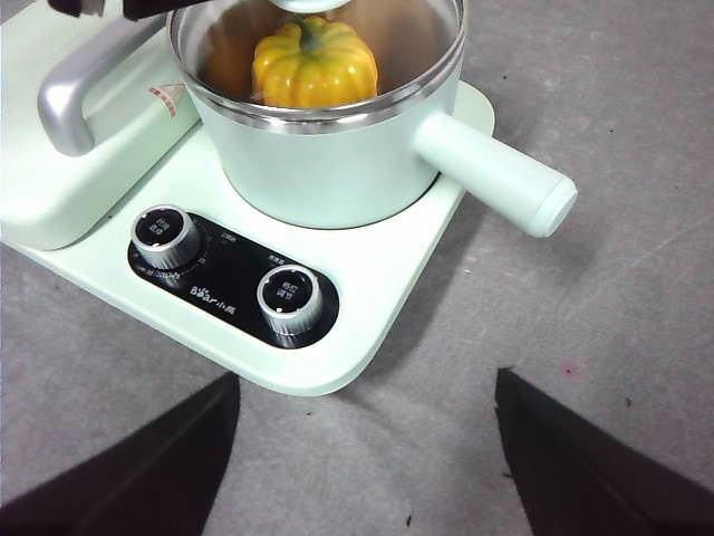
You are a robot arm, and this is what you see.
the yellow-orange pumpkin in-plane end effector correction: 31 mm left, then 77 mm up
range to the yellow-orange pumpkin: 308 mm
